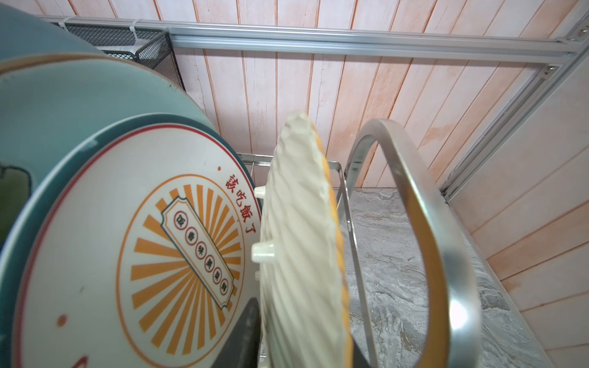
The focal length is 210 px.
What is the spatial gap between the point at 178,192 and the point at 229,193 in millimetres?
41

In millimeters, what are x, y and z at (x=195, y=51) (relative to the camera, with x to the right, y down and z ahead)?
(-182, -255, 407)

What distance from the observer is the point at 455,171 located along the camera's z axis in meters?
0.640

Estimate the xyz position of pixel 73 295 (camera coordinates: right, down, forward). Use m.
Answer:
(-0.076, 0.035, 0.072)

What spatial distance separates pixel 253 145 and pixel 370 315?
1.534 ft

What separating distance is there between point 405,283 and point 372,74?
44.8 centimetres

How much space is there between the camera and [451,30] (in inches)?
15.49

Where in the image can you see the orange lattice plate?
(299, 254)

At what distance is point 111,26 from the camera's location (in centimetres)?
33.7

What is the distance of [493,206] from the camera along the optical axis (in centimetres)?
55.9

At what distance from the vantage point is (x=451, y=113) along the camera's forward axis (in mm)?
514

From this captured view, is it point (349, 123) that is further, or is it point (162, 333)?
point (349, 123)

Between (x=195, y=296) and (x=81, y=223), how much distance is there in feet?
0.234

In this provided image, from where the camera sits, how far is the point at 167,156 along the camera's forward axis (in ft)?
0.366

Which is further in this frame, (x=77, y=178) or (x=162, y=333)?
(x=162, y=333)

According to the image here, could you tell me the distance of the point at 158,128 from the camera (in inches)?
4.14

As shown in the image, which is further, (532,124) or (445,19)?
(532,124)

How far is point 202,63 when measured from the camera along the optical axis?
422 millimetres

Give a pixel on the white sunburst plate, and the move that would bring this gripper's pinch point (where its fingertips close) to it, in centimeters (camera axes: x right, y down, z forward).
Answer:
(159, 254), offset (-6.6, -1.9, 1.3)
